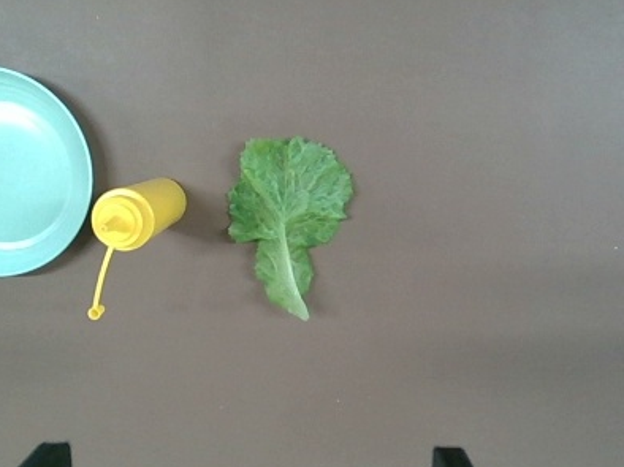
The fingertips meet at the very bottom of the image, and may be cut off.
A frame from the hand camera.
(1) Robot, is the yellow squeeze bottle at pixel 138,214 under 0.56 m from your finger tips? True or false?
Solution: true
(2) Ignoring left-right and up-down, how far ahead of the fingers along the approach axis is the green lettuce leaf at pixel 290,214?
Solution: ~41.9 cm
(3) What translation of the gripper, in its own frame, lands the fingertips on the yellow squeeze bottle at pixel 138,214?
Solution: left by 10.4 cm, then up by 4.4 cm, then forward by 29.5 cm
